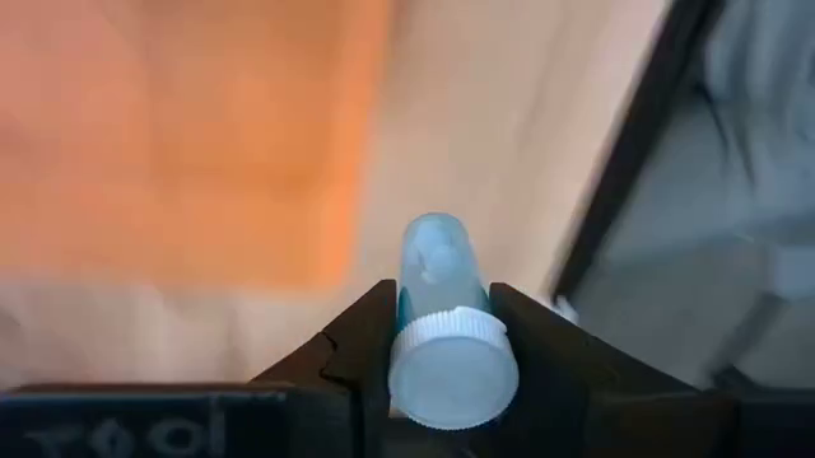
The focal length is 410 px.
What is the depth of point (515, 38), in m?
0.187
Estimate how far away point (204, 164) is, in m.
0.193
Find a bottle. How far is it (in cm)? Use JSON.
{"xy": [453, 367], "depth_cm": 8.1}
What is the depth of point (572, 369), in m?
0.064
